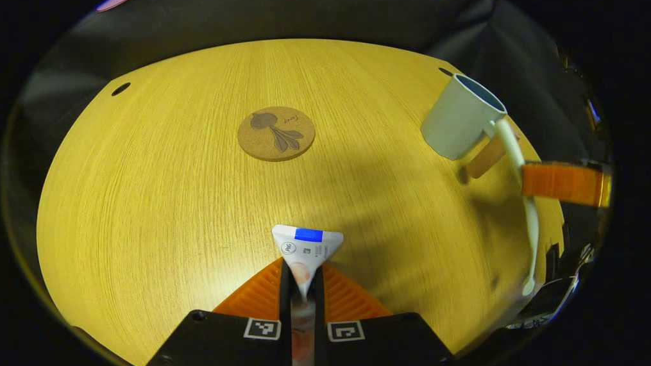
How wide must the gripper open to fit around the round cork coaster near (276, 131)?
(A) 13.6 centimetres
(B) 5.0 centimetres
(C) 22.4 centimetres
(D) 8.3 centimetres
(D) 8.3 centimetres
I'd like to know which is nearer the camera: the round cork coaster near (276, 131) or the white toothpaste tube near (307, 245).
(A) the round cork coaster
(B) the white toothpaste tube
(B) the white toothpaste tube
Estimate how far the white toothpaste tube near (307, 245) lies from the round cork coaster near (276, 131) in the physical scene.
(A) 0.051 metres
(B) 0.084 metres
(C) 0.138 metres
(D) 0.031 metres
(C) 0.138 metres
